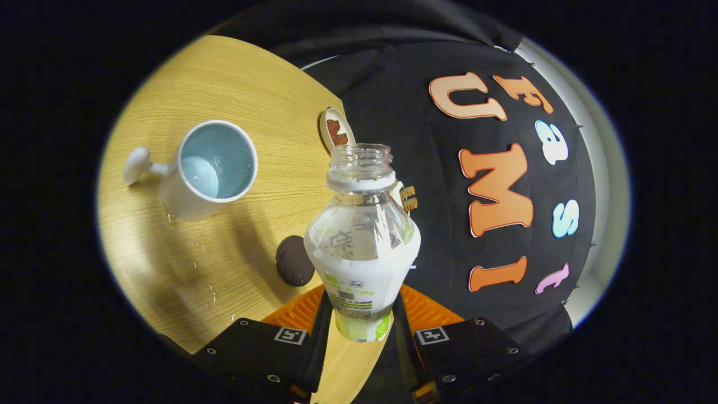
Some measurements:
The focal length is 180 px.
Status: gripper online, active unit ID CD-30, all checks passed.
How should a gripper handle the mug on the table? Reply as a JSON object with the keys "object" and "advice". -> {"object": "mug", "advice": "Grip it gently by the handle or body and keep it upright, since it may be breakable and may hold liquid."}
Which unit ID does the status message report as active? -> CD-30
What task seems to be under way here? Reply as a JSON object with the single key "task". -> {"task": "picking up or moving a bottle with a gripper, possibly to pour from it into a mug"}
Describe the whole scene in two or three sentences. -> A fisheye view shows a gripper with orange and black jaws holding a clear plastic bottle over a light wooden table. A mug and a dark round object are on the table. Behind it is a black backdrop decorated with colourful letters.
how much further is the black cloth wall at pixel (392, 101) than the cup at pixel (210, 168) from the cam
Measure in mm. -> With the cup at pixel (210, 168) set to zero depth, the black cloth wall at pixel (392, 101) sits at 449 mm.
What is the depth value of the spot at pixel (380, 240) in mm? -> The spot at pixel (380, 240) appears at a camera distance of 79 mm.
Tell me the distance from the viewpoint to the dark coaster at pixel (294, 261). Measure in mm. -> The depth at the dark coaster at pixel (294, 261) is 282 mm.
Between the black cloth wall at pixel (392, 101) and the bottle at pixel (361, 247), how far is it in mm? -> From the bottle at pixel (361, 247) to the black cloth wall at pixel (392, 101) it is 732 mm.
